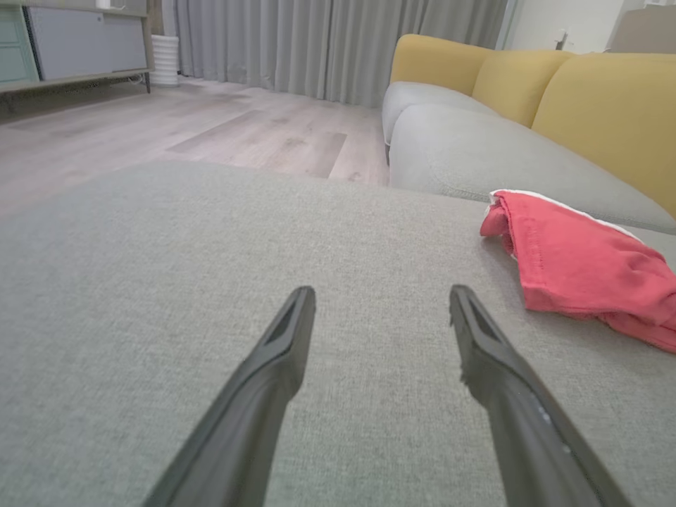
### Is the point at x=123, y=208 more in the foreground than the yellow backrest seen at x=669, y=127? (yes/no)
Yes

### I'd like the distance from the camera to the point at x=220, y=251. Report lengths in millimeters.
About 271 mm

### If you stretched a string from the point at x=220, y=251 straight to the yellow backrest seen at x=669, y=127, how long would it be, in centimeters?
About 105.0 cm

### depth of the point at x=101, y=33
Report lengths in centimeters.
About 209.1 cm

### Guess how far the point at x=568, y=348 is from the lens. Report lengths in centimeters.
About 20.5 cm

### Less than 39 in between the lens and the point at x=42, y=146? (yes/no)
No

